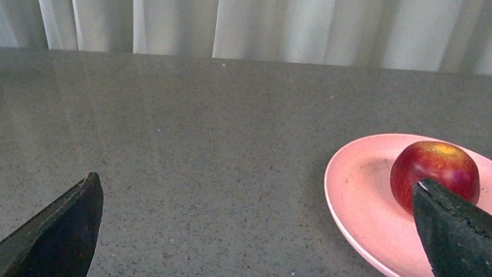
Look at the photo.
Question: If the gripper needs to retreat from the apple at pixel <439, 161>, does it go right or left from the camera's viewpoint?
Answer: Left.

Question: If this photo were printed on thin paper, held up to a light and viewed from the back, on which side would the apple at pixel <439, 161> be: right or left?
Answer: Left.

